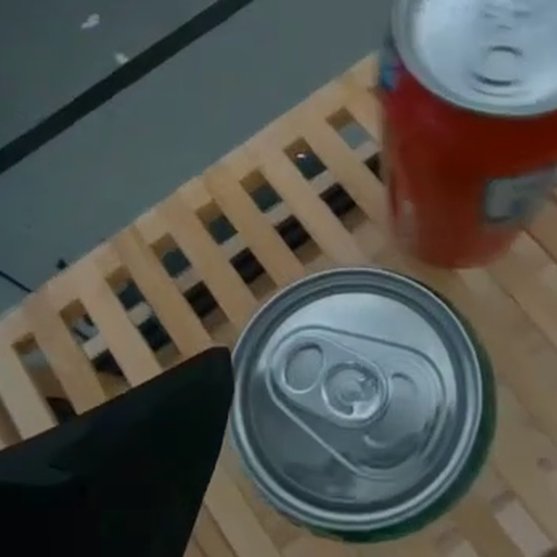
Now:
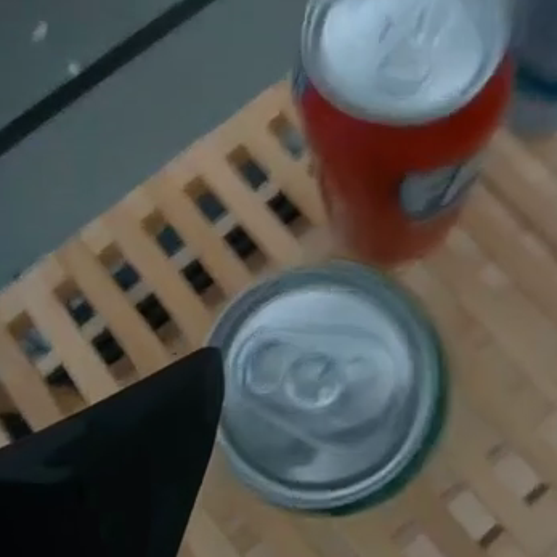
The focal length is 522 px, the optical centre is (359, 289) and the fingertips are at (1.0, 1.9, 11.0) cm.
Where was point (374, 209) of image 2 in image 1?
[448, 208]
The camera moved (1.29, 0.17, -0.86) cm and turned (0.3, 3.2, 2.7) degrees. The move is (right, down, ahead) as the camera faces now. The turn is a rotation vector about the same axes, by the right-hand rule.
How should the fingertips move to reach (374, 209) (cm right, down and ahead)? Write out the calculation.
In image 1: (448, 208)
Lens distortion: small
With the camera's turn undone = (448, 208) rotated by (-0.3, -3.2, -2.7) degrees = (414, 208)
Shift in x = 414 − 374 = 40 px
Pixels from centre = 414 − 359 = 55 px
Depth = (focal length × move right − pixels from centre × move ahead) / shift = (522 × 1.29 − 55 × (-0.86)) / 40 = (673.38 − (-47.3)) / 40 = 720.68 / 40 = 18.0 cm
Right of the camera = (x − centre x) × depth / focal length = (374 − 359) × 18.0 / 522 = 0.5 cm
Down from the camera = (y − centre y) × depth / focal length = (209 − 289) × 18.0 / 522 = -2.8 cm
Offset = (right, down, depth) − fingertips = (0.5, -2.8, 18.0) − (1.0, 1.9, 11.0) = (-0.5, -4.7, 7.0) cm
Between the fingers? no
